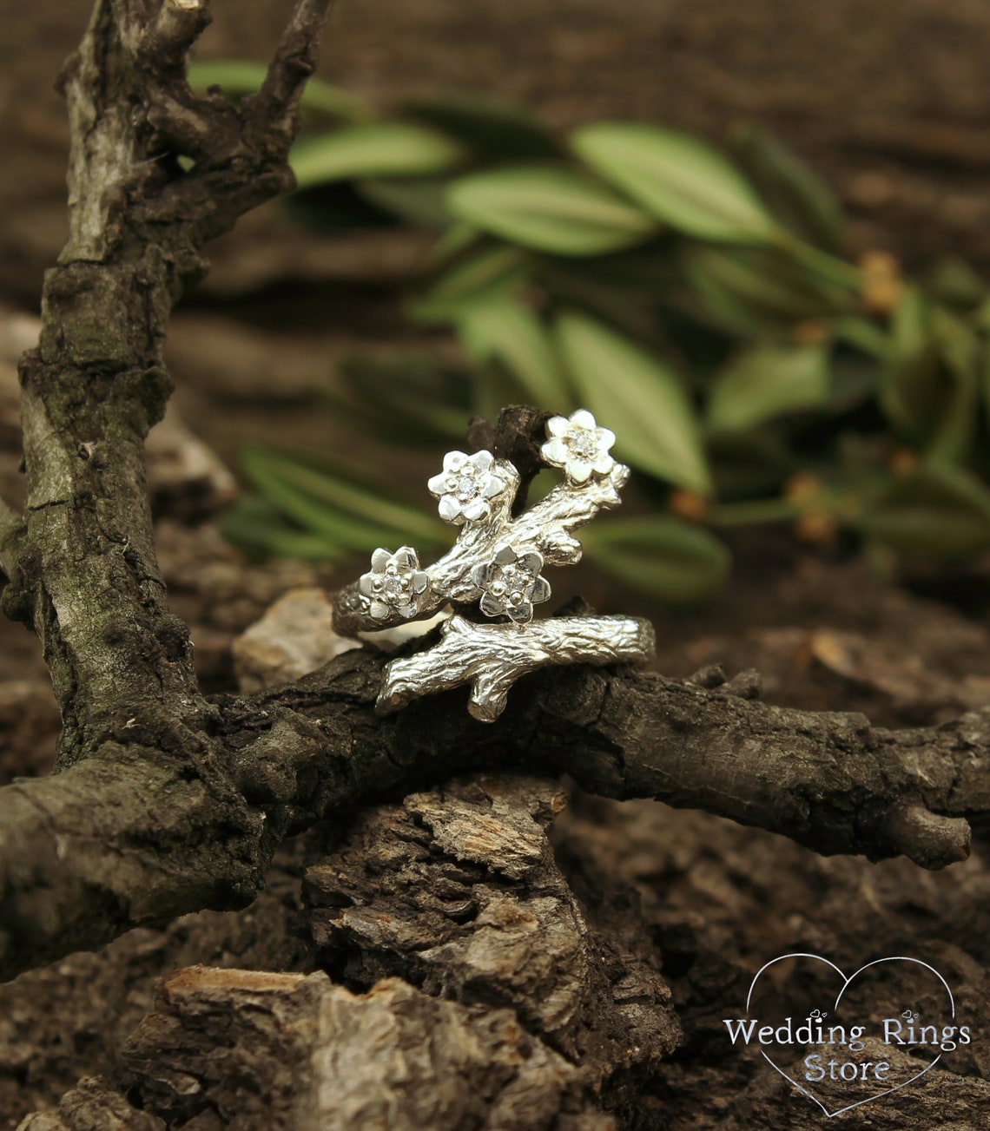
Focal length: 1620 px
Which of these two is further from the camera: the green leaf @ (549, 211), the piece of bark @ (488, 921)? -> the green leaf
The silver ring is how far from the camera, in centimetres? -> 10.6 centimetres
Of point (671, 874) and point (507, 887), which one is farther from the camera? -> point (671, 874)
I need the actual distance from the silver ring @ (497, 575) to point (507, 887), not the on-screen one. I need it in centimetres. -> 2.0 centimetres
Distance from camera to the textured silver twig @ (485, 543): does it exceed 6.4 centimetres? -> yes
How long would a straight line from the piece of bark @ (488, 921) to the green leaf @ (549, 211) be, in centimetres? -> 8.5 centimetres
What is the true 3D distance from the textured silver twig @ (485, 543) to point (648, 276), in centimetres? -> 6.9 centimetres
